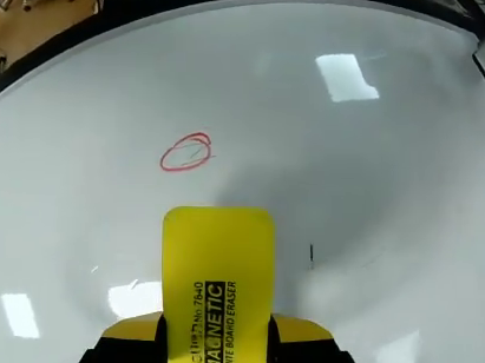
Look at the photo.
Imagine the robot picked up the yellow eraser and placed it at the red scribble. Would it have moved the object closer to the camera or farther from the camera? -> farther
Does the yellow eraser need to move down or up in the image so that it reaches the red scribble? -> up
